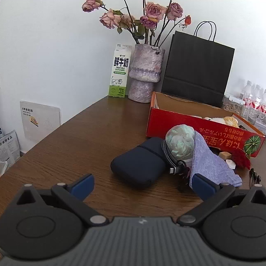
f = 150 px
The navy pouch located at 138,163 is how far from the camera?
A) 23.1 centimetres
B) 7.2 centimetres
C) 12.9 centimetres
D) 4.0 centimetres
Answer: A)
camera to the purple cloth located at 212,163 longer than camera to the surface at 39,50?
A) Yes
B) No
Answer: B)
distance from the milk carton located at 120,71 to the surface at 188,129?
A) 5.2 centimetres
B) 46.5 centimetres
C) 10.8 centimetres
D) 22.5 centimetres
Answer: B)
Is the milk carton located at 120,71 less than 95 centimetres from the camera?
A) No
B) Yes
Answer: B)
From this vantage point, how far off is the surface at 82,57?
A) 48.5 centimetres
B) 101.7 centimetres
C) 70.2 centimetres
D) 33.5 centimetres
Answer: C)
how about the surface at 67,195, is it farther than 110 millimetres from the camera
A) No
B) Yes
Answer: A)
